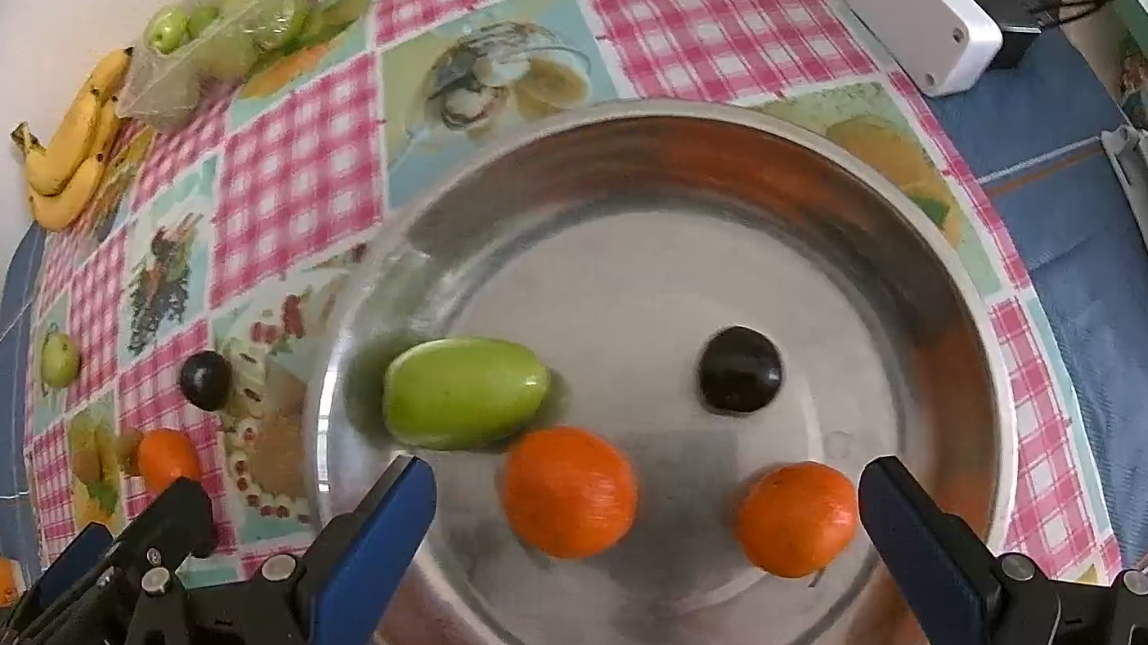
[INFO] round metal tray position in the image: column 809, row 181
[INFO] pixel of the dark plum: column 738, row 370
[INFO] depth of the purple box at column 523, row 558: not in the image
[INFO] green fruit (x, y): column 460, row 392
